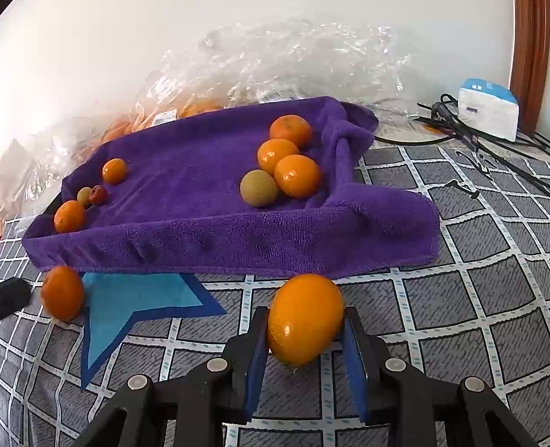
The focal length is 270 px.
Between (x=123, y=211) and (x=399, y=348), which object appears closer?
(x=399, y=348)

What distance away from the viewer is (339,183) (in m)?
0.16

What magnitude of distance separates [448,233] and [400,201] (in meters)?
0.05

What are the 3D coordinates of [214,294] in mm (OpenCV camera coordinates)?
(-37, 41, 152)

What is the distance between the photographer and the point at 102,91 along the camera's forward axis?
0.43m

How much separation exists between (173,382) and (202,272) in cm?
9.5

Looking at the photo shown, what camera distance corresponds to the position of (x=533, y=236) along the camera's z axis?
12.8 centimetres

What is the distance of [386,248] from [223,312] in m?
0.10

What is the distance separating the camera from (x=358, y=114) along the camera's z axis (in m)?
0.27

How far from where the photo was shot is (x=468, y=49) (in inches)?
12.08

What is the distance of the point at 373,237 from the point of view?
0.14 m

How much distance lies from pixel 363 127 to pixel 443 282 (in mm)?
205

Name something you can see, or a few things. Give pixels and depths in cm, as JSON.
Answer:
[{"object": "purple towel-lined tray", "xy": [232, 242], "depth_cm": 14.7}]

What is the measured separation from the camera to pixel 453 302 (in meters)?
0.11

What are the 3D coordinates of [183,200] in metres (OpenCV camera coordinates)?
(-0.081, -0.021, 0.225)

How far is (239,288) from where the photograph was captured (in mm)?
151

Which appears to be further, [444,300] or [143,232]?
[143,232]

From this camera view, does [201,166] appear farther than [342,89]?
No
